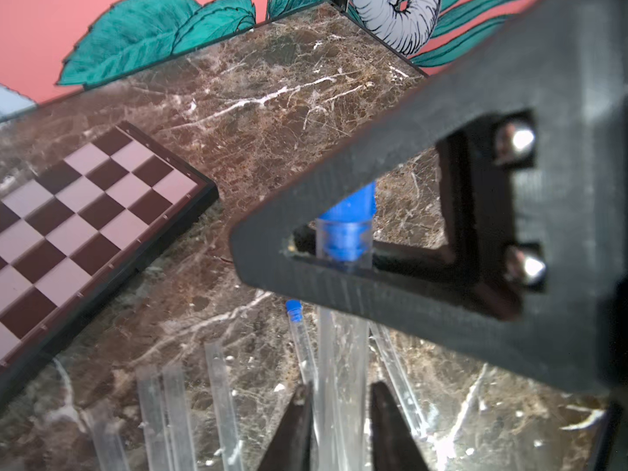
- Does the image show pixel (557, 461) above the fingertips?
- No.
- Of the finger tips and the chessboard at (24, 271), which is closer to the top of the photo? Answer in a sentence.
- The chessboard at (24, 271) is nearer the top of the photo than the finger tips.
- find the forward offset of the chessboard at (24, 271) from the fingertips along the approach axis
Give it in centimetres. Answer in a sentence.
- Looking down the gripper's axis, the fingertips are behind the chessboard at (24, 271) by 15.7 centimetres.
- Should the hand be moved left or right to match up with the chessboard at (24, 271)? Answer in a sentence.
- Measured against the claw, the chessboard at (24, 271) lies left.
